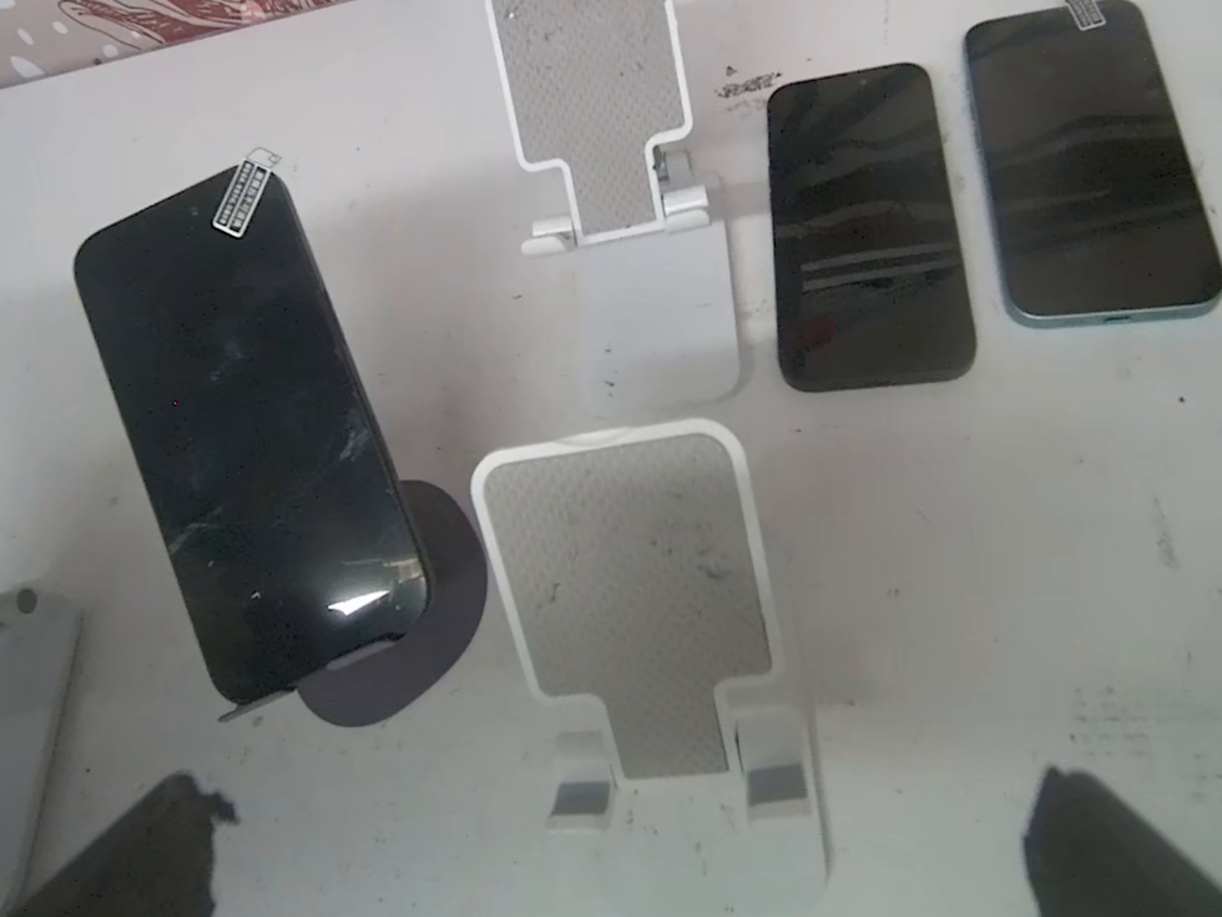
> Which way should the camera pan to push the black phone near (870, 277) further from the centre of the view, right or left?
left
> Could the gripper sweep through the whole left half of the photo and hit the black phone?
no
